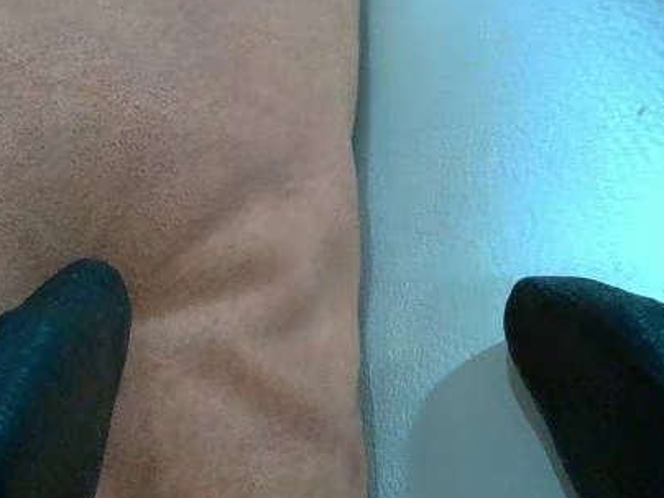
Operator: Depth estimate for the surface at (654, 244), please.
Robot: 12 centimetres.
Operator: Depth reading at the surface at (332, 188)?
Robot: 16 centimetres.
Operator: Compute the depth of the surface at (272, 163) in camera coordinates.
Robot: 14 centimetres.
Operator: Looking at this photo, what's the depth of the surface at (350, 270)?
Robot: 16 centimetres.
